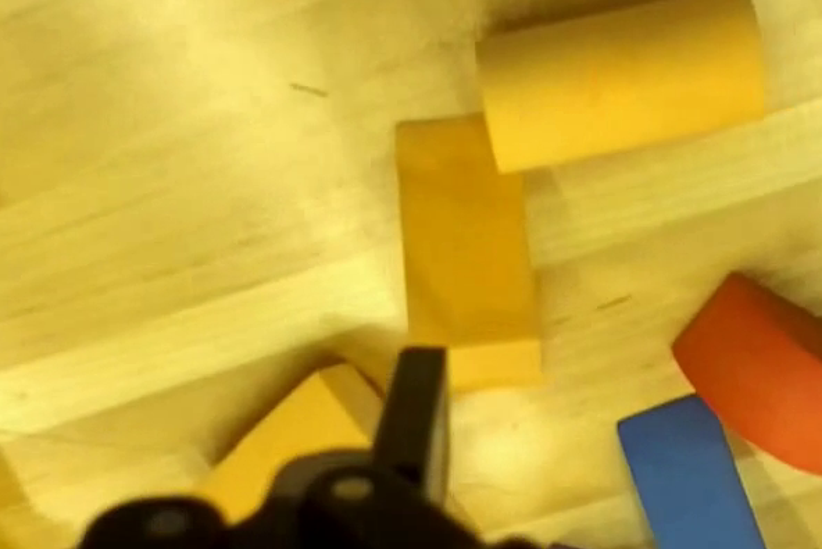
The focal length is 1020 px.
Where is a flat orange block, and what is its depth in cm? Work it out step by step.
Position in the image: (467, 249)
Edge pixels: (455, 118), (480, 389)
Apparent size = √((480 − 455)² + (389 − 118)²) = 272 px
Actual size ≈ 8.1 cm
Depth = focal length × actual size / apparent size = 1020 × 8.1 / 272 = 30.4 cm
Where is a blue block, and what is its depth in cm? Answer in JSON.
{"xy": [703, 513], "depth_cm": 36.5}
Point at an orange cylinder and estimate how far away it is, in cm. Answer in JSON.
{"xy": [621, 77], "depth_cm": 26.6}
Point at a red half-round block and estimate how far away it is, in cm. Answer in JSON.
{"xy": [792, 373], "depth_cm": 32.0}
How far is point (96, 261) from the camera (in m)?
0.323
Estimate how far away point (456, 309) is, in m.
0.291
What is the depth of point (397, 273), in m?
0.333
